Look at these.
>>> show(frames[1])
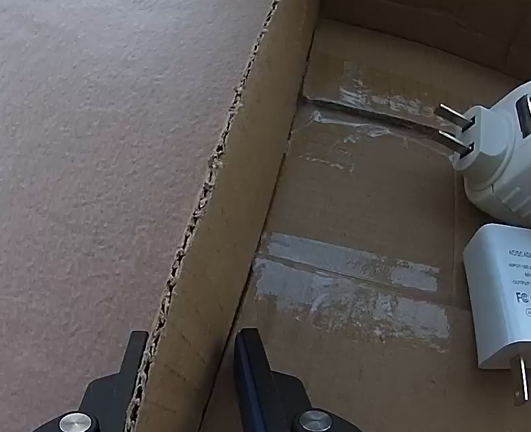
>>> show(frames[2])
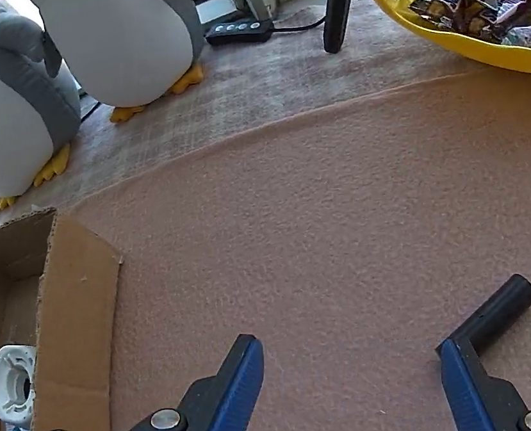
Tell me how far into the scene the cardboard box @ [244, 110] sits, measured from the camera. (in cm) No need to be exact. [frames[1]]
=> 11 centimeters
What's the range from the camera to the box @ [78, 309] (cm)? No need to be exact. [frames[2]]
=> 21 centimeters
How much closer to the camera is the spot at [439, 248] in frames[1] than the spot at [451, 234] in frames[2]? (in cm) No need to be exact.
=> 3 centimeters
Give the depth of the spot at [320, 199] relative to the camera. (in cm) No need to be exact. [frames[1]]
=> 16 centimeters
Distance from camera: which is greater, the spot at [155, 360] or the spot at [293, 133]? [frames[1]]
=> the spot at [293, 133]
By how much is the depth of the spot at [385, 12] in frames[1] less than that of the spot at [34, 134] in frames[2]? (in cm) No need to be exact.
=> 13 centimeters
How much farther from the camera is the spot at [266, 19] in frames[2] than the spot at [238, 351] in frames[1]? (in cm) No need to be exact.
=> 23 centimeters
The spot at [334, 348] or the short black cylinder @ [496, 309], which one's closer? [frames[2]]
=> the short black cylinder @ [496, 309]
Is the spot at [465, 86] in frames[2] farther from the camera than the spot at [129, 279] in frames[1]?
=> yes
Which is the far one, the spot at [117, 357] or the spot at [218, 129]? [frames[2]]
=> the spot at [218, 129]
